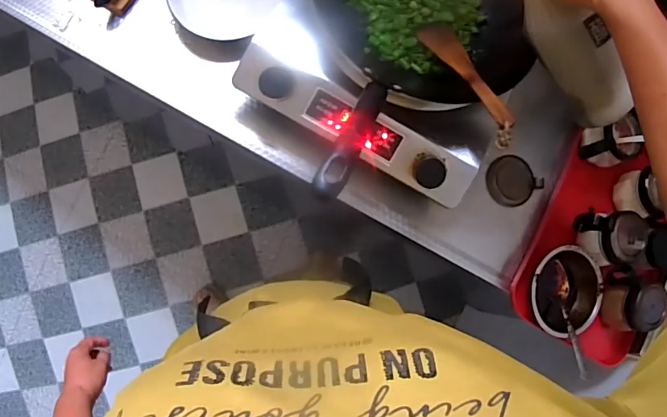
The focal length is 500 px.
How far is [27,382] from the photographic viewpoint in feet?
4.130

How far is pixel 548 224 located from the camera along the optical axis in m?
0.694

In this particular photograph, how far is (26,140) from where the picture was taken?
51.77 inches

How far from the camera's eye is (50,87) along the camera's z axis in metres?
1.328

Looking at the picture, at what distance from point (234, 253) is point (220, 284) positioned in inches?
3.85

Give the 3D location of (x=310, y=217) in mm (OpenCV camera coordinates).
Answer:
(-64, 25, 1404)

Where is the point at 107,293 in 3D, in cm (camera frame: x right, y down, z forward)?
(-65.1, 25.3, 131.7)

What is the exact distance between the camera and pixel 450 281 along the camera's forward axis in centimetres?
138.4

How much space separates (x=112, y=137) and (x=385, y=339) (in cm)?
128.6

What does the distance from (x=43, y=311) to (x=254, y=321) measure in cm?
124.9

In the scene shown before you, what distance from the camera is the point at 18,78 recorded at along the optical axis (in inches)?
51.85

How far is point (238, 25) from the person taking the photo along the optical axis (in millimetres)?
638

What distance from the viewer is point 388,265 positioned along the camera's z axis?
1378 mm

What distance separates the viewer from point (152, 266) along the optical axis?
53.25 inches

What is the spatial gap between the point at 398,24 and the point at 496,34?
0.155m

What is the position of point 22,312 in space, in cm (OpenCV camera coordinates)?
(-94.0, 32.8, 127.0)
